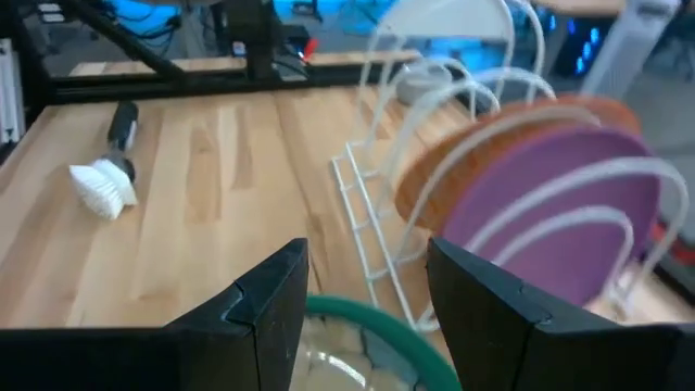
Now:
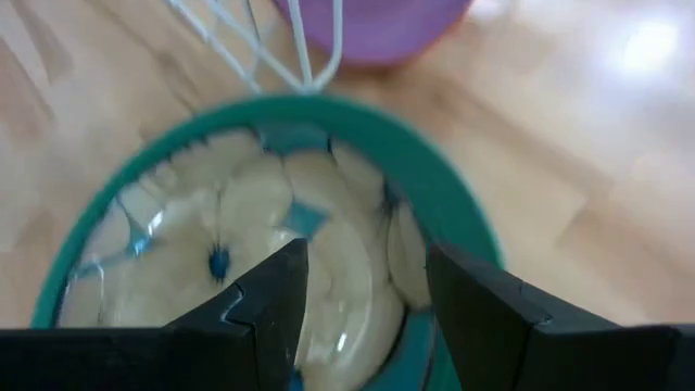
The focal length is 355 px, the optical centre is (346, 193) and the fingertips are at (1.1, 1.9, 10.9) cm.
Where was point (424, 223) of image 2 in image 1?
out of view
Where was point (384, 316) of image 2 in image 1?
out of view
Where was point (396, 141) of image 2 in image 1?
out of view
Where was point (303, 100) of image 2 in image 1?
[412, 333]
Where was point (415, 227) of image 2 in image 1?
out of view
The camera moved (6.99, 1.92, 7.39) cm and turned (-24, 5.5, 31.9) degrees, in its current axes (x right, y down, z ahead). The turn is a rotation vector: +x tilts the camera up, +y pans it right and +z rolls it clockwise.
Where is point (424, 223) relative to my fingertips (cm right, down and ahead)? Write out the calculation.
Match in image 1: out of view, so can't triangulate
Depth by eye ~ 17.8 cm
Right of the camera = (x - centre x) * depth / focal length = (424 - 346) * 17.8 / 355 = 3.9 cm
Down from the camera = (y - centre y) * depth / focal length = (223 - 193) * 17.8 / 355 = 1.5 cm
Offset = (right, down, depth) - fingertips = (3.9, 1.5, 17.8) - (1.1, 1.9, 10.9) = (2.8, -0.4, 6.9) cm
If I closed now, would that point be between the fingertips? no
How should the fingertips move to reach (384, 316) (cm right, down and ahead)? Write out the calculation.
Match in image 1: out of view, so can't triangulate
Depth by eye ~ 17.6 cm
Right of the camera = (x - centre x) * depth / focal length = (384 - 346) * 17.6 / 355 = 1.9 cm
Down from the camera = (y - centre y) * depth / focal length = (316 - 193) * 17.6 / 355 = 6.1 cm
Offset = (right, down, depth) - fingertips = (1.9, 6.1, 17.6) - (1.1, 1.9, 10.9) = (0.8, 4.2, 6.7) cm
If I closed now, would that point be between the fingertips? no
